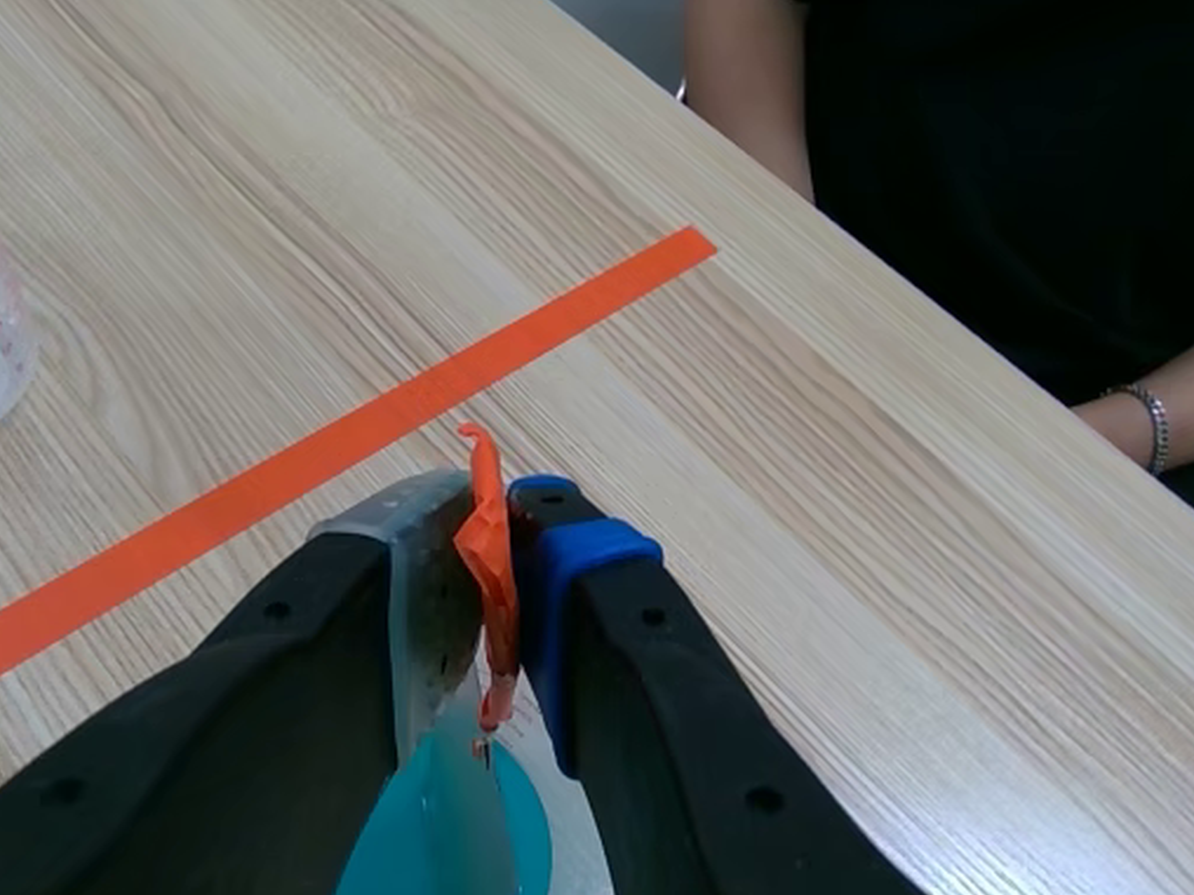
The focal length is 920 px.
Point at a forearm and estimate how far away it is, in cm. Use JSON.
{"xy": [746, 88], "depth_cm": 61.1}
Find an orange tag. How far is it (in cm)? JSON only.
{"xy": [485, 529], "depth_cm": 11.5}
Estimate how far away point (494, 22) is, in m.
0.49
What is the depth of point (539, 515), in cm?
11.3
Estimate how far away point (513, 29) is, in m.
0.49
